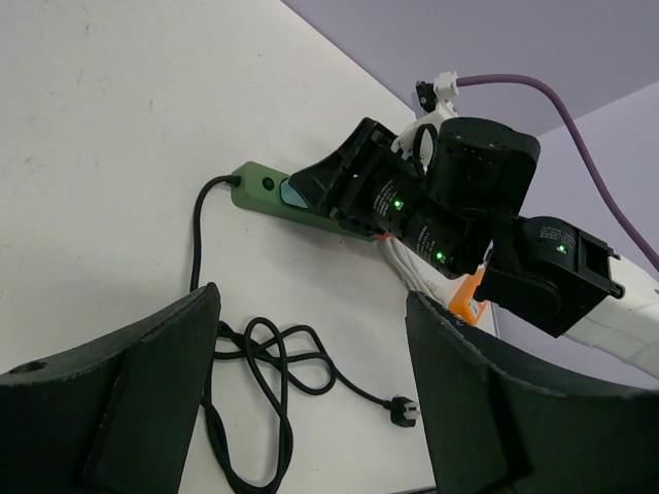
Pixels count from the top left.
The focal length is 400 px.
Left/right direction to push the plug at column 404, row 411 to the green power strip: left.
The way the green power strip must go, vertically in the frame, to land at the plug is down.
